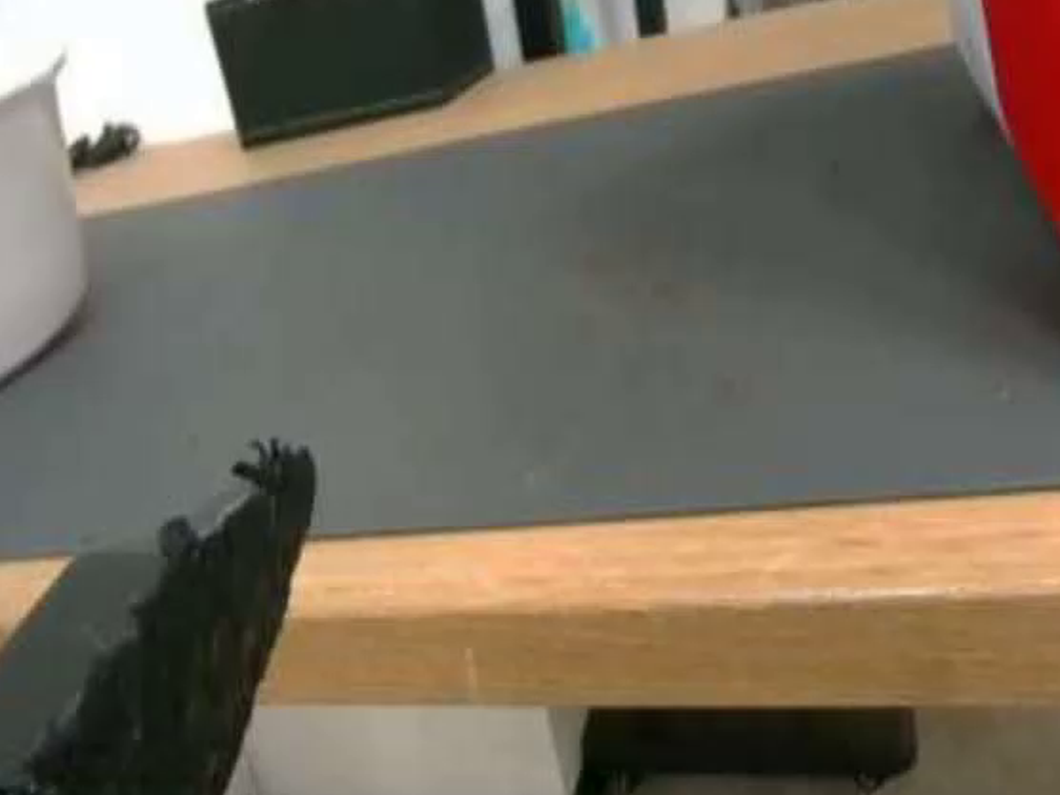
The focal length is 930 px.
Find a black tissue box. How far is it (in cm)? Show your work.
Position in the image: (374, 35)
Opposite edges: (223, 74), (480, 8)
Span in pixels = √((480 − 223)² + (74 − 8)²) = 265 px
Real span ≈ 22.4 cm
Distance = focal length × real span ÷ span in pixels = 930 × 22.4 ÷ 265 = 78.6 cm
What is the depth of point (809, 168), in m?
0.439
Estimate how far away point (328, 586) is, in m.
0.268
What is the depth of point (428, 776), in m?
1.294
